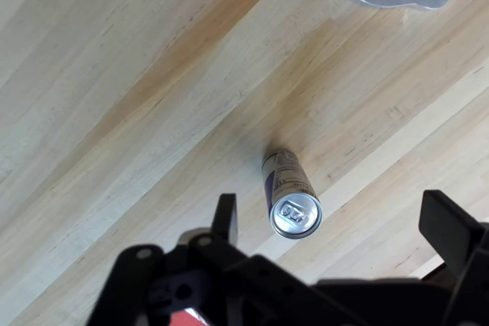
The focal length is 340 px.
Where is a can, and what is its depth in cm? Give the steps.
Pixel: (293, 197)
Edge pixels: (266, 200), (309, 181)
Size in pixels = sqrt((309 - 266)^2 + (200 - 181)^2) = 47 px
True size: about 4.7 cm
Distance from the camera = focal length * true size / size in pixels = 340 * 4.7 / 47 = 34.0 cm
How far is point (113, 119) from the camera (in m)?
0.42
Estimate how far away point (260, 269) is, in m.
0.09
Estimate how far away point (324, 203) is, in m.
0.48
